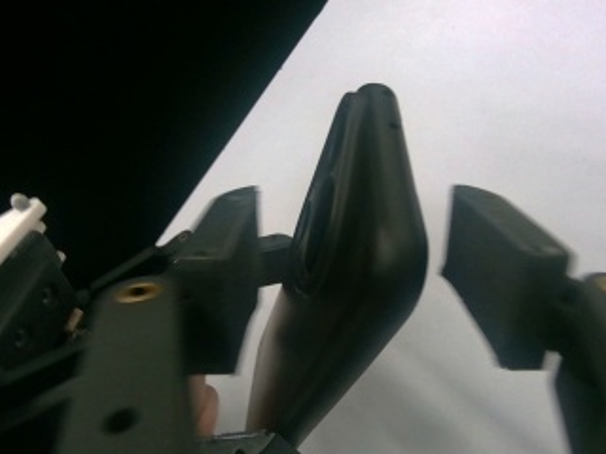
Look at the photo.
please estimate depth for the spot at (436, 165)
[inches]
Somewhere near 11.4 in.
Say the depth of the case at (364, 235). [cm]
Looks like 8.8 cm.
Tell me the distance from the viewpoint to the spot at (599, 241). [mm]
198 mm from the camera.
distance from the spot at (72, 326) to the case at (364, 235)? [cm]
14.7 cm
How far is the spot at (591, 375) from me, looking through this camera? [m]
0.061 m.
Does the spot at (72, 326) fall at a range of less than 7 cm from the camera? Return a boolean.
False
